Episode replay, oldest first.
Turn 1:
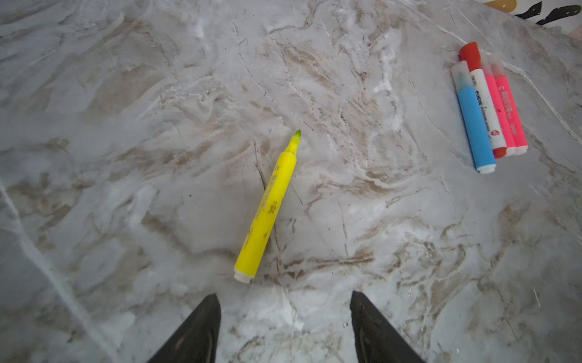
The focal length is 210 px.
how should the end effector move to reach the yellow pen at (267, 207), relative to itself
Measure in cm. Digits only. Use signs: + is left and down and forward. 1.3, -0.8, 7.1
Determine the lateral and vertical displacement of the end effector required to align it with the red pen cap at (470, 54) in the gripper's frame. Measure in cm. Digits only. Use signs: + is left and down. -23.2, -11.5
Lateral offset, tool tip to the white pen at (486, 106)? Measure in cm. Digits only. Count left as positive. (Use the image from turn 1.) -23.5
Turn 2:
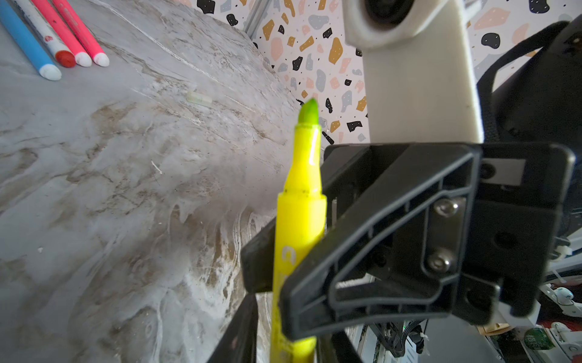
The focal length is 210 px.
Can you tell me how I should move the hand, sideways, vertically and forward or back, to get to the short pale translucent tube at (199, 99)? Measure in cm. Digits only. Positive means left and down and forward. 13.8, -6.3, 29.9
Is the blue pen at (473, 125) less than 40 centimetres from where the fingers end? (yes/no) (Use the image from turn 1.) yes
